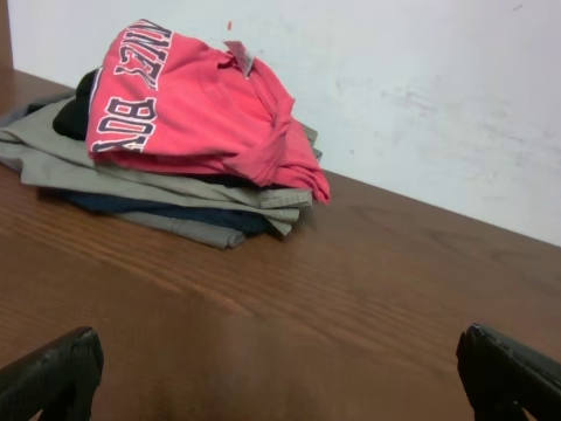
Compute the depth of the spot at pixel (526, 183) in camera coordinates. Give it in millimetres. 575 millimetres
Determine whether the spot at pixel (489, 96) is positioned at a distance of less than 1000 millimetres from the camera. Yes
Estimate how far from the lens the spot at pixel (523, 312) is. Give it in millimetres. 431 millimetres
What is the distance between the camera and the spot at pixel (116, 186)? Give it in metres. 0.357 metres
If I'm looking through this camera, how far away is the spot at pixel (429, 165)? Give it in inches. 23.2 inches
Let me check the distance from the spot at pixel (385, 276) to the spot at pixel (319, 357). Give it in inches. 5.9 inches
